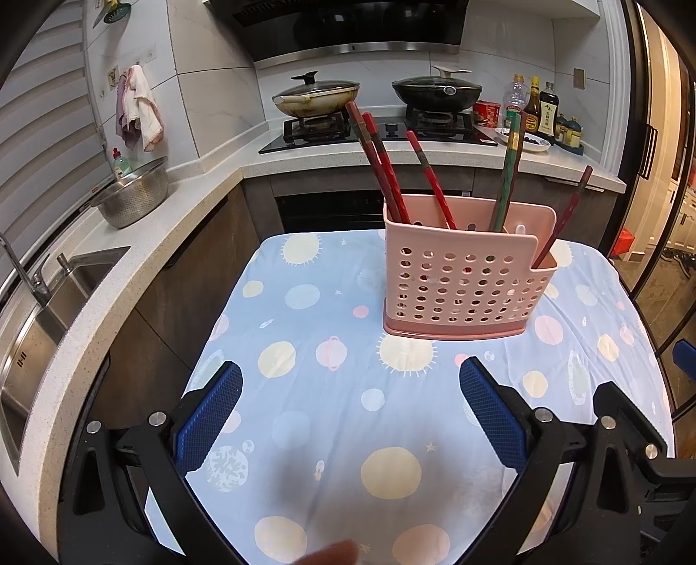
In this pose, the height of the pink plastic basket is 5.6 inches.
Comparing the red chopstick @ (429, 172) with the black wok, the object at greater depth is the black wok.
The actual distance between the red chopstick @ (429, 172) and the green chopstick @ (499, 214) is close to 3.2 inches.
